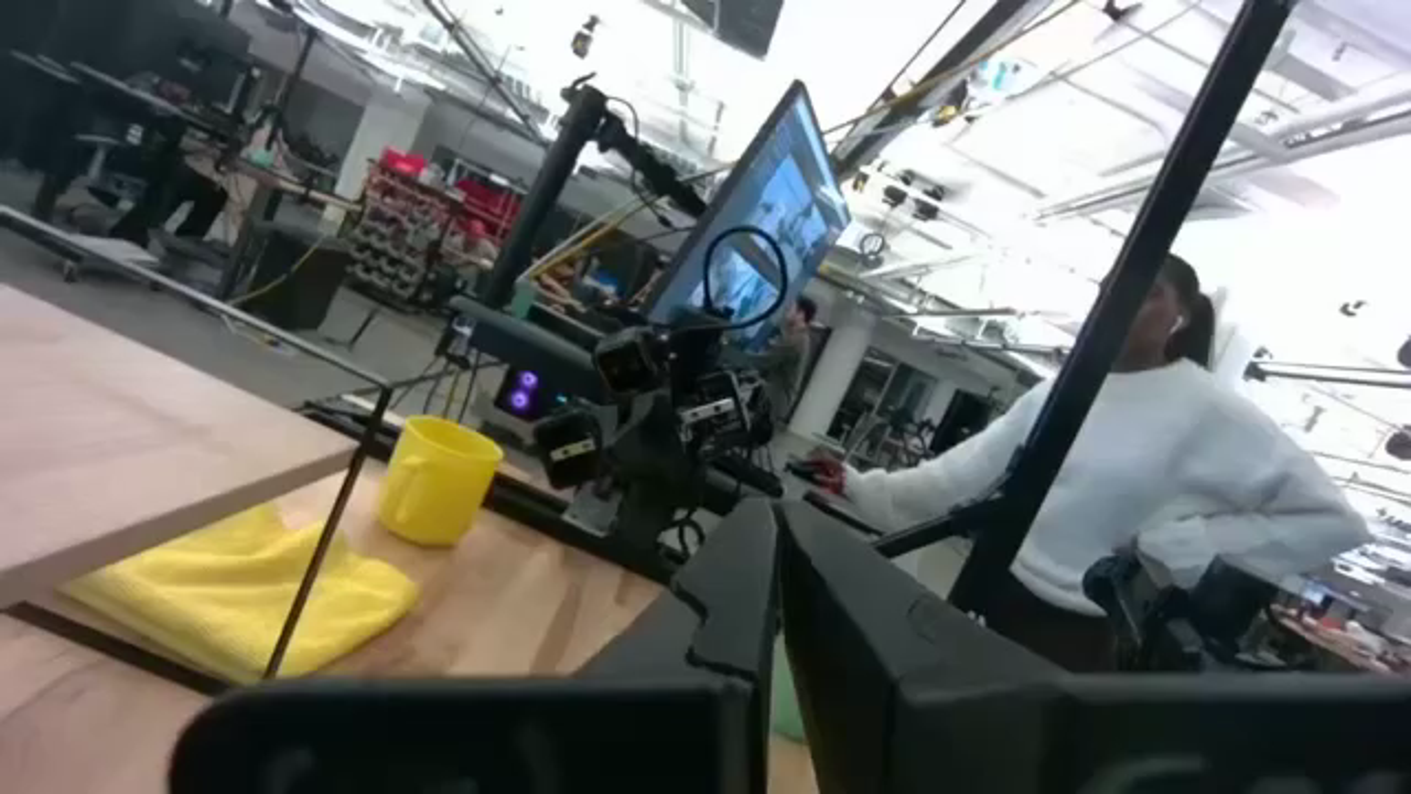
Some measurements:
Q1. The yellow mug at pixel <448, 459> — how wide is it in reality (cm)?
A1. Best guess: 8.1 centimetres.

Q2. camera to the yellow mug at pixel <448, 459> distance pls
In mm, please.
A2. Its depth is about 586 millimetres.

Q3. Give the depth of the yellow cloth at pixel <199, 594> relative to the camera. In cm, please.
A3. Somewhere near 38.5 centimetres.

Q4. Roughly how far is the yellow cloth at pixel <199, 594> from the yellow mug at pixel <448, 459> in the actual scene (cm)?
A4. Roughly 21.9 centimetres.

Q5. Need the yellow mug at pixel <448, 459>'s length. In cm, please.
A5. Roughly 11.3 centimetres at its longest.

